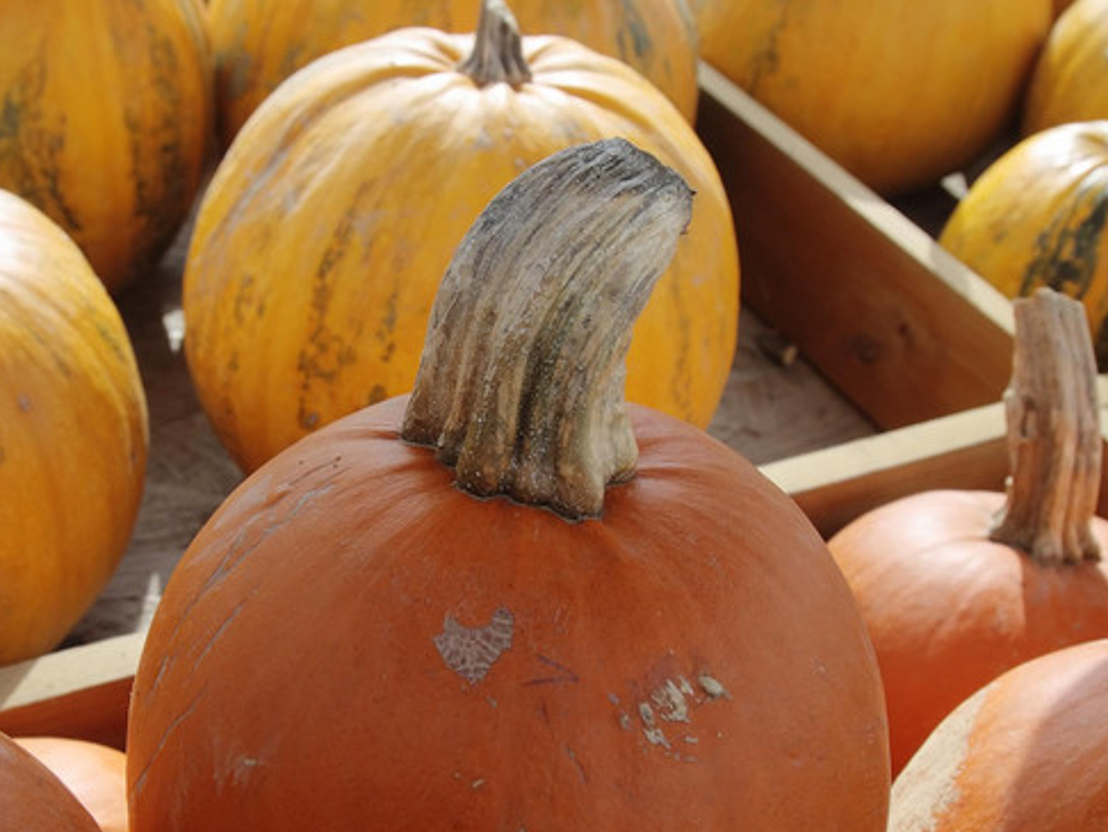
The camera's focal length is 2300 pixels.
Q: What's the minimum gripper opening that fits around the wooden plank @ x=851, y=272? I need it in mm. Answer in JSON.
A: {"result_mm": 83}
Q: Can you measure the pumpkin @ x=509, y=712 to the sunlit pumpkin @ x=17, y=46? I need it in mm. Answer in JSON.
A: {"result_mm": 557}
